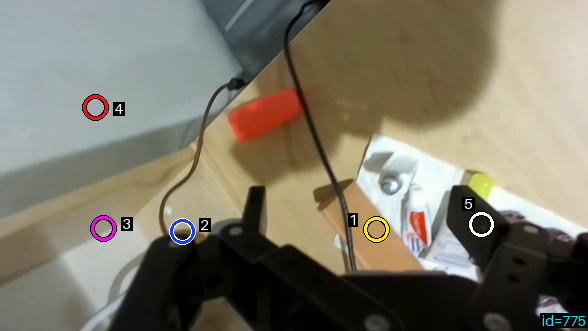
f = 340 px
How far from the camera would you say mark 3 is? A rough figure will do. Approx. 22 inches
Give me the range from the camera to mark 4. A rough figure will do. Approx. 28 inches
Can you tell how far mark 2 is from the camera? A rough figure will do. Approx. 24 inches
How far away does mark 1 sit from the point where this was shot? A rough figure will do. Approx. 16 inches
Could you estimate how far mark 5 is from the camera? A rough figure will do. Approx. 5 inches
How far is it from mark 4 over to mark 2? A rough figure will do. Approx. 14 inches
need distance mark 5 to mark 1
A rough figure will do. Approx. 11 inches
